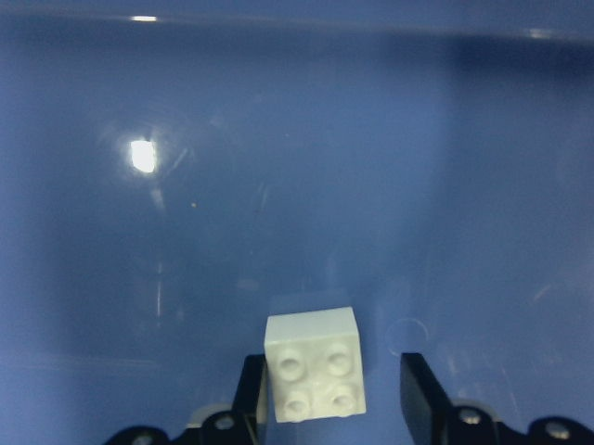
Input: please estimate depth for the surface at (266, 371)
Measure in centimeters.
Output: 15.2
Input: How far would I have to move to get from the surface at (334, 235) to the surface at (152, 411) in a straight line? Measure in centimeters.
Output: 10.3
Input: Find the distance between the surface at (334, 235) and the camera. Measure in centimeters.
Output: 15.7
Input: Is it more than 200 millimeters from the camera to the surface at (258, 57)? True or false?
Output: False
